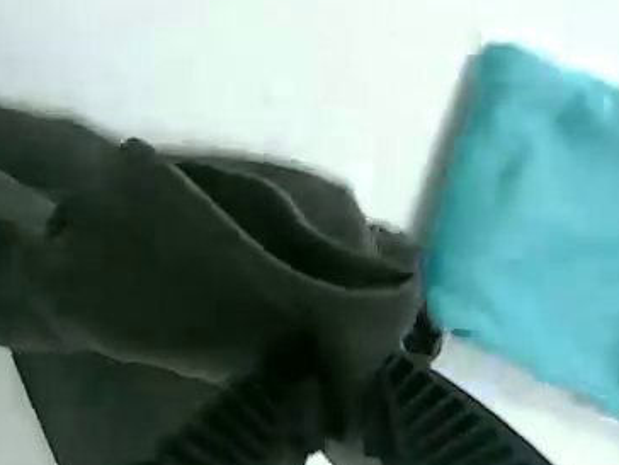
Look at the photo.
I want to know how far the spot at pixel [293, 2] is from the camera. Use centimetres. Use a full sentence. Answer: The distance from the camera to the spot at pixel [293, 2] comes out to 34.9 cm.
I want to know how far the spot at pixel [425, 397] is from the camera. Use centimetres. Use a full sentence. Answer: The distance from the camera to the spot at pixel [425, 397] comes out to 11.5 cm.
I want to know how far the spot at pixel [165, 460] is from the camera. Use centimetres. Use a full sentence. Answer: The distance from the camera to the spot at pixel [165, 460] comes out to 10.0 cm.
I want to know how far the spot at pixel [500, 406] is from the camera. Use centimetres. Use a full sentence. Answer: The distance from the camera to the spot at pixel [500, 406] comes out to 31.7 cm.
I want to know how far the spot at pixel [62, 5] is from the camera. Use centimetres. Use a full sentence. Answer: The distance from the camera to the spot at pixel [62, 5] comes out to 34.0 cm.
